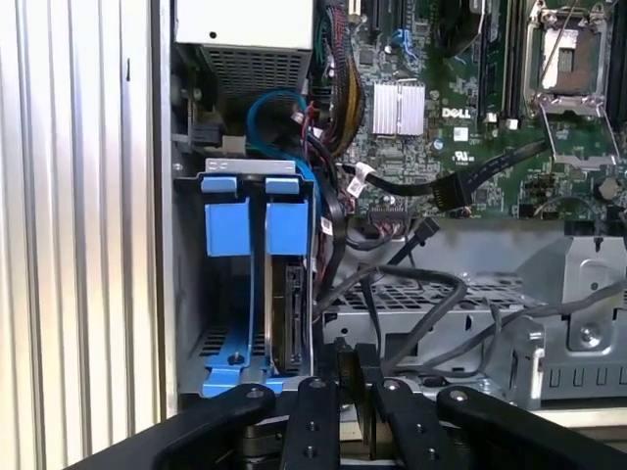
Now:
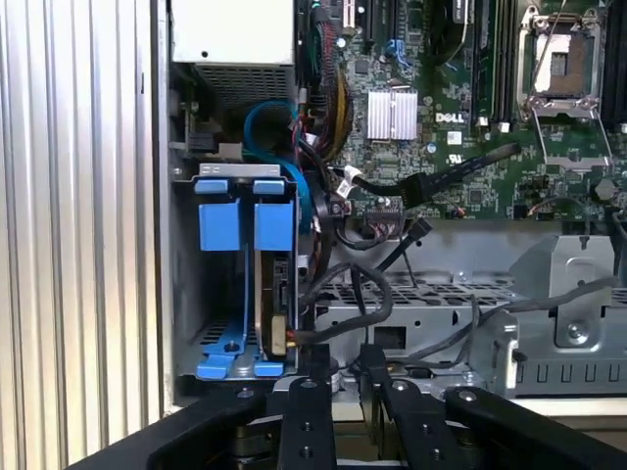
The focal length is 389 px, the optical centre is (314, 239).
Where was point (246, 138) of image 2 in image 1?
[249, 131]
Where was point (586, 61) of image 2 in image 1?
[592, 57]
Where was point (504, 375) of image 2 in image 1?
[528, 385]
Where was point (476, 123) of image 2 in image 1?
[484, 119]
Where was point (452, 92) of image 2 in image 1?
[459, 86]
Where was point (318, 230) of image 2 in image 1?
[326, 231]
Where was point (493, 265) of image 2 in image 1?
[497, 266]
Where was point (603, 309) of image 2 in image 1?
[615, 312]
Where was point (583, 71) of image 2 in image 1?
[589, 68]
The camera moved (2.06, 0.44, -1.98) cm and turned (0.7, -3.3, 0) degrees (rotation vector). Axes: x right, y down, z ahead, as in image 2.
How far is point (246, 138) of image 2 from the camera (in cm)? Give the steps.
In image 1: (249, 131)
Lens distortion: small
Without the rotation = (249, 131) rotated by (-0.7, 3.3, 0) degrees = (272, 137)
Disparity in x = 272 - 246 = 26 px
Pixels from centre = 272 - 314 = -42 px
Depth = (focal length * move right - pixels from centre * move ahead) / disparity = (389 * 2.06 - (-42) * (-1.98)) / 26 = (801.34 - 83.16) / 26 = 718.18 / 26 = 27.6 cm
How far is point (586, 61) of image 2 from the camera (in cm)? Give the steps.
In image 1: (592, 57)
Lens distortion: small
Without the rotation = (592, 57) rotated by (-0.7, 3.3, 0) degrees = (626, 55)
Disparity in x = 626 - 586 = 40 px
Pixels from centre = 626 - 314 = 312 px
Depth = (focal length * move right - pixels from centre * move ahead) / disparity = (389 * 2.06 - 312 * (-1.98)) / 40 = (801.34 - (-617.76)) / 40 = 1419.1 / 40 = 35.5 cm
